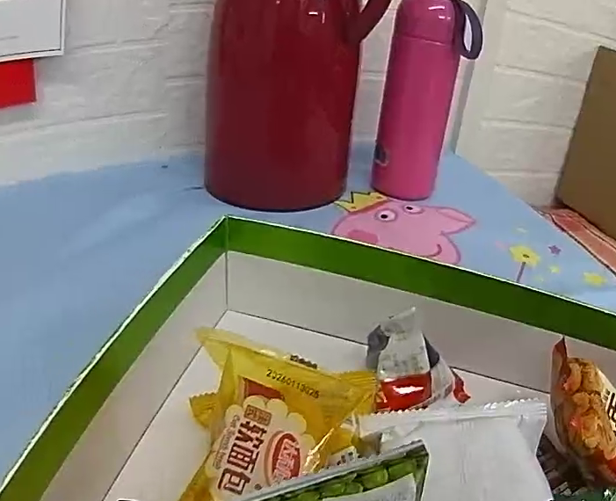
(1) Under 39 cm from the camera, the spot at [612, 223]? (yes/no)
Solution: No.
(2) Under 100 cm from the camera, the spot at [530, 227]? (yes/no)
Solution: Yes.
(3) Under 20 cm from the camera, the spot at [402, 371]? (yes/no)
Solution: No.
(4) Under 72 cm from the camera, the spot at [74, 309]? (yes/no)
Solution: Yes.
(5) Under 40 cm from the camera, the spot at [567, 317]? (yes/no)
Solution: Yes.
